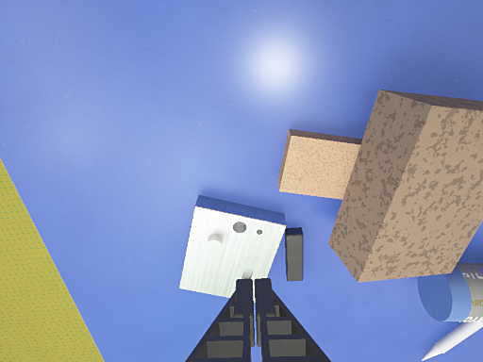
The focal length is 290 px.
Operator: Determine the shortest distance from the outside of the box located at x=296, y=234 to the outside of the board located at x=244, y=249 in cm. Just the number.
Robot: 0.5
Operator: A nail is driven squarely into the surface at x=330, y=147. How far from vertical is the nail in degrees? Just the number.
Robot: 0
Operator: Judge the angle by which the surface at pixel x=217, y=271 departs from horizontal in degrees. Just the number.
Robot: 0
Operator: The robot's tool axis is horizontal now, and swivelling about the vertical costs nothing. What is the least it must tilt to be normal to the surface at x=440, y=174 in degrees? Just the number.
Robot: 75
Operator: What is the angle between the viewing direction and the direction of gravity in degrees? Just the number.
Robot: 26
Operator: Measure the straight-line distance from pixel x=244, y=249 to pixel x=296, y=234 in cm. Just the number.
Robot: 4.6
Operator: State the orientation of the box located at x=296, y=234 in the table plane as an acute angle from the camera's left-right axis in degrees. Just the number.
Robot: 85
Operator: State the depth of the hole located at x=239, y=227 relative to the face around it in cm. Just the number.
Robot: 1.0
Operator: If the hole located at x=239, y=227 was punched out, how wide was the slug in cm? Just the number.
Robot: 1.2
